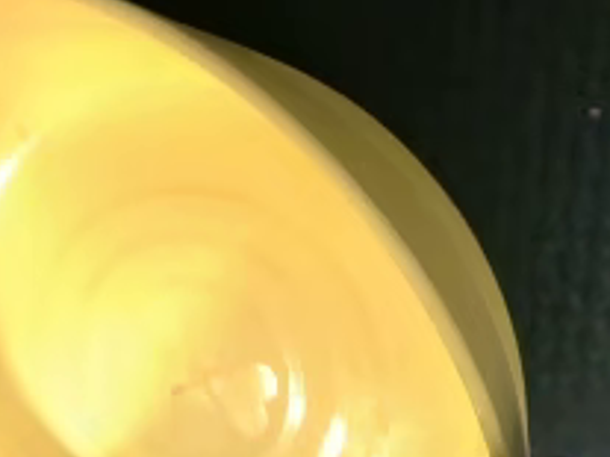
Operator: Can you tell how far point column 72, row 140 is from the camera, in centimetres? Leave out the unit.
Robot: 16
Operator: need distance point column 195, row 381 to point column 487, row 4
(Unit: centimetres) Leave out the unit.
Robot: 8
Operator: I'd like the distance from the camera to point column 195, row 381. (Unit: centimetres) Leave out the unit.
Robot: 16
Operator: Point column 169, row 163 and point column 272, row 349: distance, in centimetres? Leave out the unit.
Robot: 3
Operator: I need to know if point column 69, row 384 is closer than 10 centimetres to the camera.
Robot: nope
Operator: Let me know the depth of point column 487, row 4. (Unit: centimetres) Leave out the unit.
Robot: 15
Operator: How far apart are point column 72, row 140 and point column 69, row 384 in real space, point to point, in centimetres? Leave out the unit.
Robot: 4
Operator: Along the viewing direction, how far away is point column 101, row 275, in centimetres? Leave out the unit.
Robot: 16
